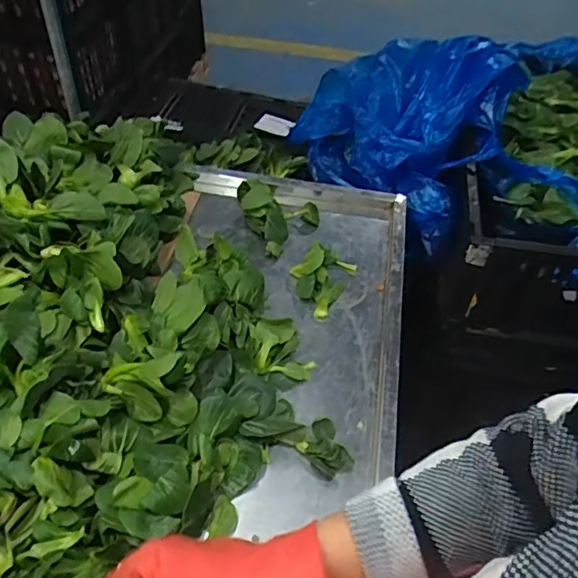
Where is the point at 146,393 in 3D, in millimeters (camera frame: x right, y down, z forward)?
(-144, 106, 563)

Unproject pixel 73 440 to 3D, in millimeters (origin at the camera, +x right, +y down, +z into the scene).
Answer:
(-204, 144, 527)

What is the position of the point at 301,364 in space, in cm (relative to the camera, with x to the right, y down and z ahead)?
(1.6, 9.2, 68.1)

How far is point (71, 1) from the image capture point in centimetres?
149.1

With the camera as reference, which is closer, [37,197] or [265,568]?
[265,568]

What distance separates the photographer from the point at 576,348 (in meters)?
0.884

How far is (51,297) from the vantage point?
63.2 cm

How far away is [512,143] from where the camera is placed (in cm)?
92.6

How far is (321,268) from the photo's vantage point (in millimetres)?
744

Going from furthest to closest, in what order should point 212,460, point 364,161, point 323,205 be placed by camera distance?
point 364,161, point 323,205, point 212,460

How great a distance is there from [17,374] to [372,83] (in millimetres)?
768

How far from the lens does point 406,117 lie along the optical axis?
3.094 feet

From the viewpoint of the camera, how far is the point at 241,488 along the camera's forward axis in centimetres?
57.1

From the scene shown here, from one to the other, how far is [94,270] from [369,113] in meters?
0.549

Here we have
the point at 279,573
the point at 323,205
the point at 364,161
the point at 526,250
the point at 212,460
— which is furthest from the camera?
the point at 364,161

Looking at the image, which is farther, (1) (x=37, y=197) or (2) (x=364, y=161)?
(2) (x=364, y=161)

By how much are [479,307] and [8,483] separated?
0.683m

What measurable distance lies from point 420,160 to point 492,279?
22.5cm

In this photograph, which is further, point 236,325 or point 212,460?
point 236,325

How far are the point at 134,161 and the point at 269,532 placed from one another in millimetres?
537

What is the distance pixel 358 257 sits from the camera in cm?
80.1

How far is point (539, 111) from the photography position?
981 mm

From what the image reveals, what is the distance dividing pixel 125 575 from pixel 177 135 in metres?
0.876
